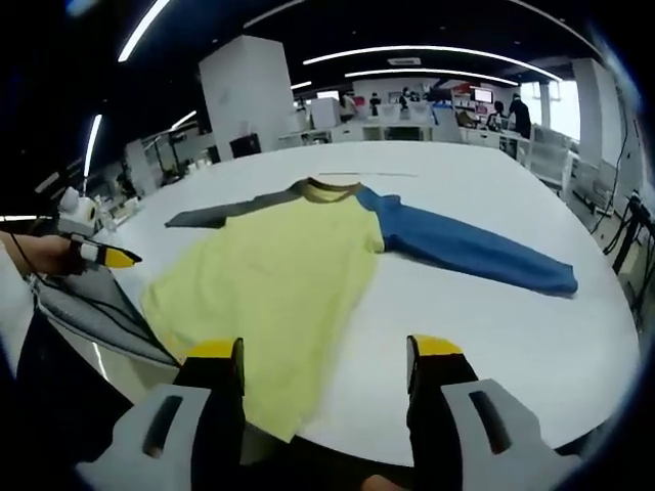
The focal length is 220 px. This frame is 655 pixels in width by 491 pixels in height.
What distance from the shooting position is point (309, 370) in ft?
0.487

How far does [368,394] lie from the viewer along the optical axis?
132 mm

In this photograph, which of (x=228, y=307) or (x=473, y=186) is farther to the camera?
(x=473, y=186)

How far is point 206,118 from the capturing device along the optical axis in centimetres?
280.7

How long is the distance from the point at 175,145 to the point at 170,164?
0.557 m

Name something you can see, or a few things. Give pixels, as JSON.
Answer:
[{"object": "white table", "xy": [512, 327]}]

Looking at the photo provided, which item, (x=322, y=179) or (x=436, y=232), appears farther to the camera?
(x=322, y=179)

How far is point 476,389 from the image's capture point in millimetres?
50

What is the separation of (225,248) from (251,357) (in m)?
0.227

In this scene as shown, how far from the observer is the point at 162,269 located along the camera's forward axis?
1.095 ft

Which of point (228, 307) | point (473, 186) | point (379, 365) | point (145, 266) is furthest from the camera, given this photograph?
point (473, 186)

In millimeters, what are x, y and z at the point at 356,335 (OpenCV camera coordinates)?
(29, 81, 181)

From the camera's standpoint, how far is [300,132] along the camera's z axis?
2461 mm

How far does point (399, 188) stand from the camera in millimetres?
448

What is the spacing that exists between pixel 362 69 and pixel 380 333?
22.551 ft

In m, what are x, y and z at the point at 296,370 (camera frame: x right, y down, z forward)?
(-0.022, 0.100, 0.150)

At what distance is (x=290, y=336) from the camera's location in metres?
0.183

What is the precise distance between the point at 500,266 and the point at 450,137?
2157mm
